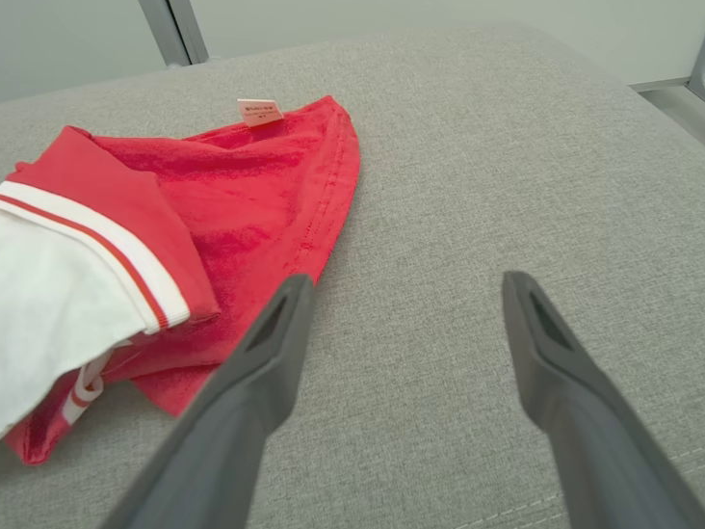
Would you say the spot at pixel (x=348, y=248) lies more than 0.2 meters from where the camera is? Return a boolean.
True

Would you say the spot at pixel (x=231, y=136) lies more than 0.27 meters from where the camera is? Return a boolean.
True

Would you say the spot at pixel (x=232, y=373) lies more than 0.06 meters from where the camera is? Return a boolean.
True

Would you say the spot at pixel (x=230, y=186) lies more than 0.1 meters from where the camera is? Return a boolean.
True

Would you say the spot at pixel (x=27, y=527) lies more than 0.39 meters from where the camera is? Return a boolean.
False

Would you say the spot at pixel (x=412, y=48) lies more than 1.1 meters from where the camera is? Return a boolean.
False

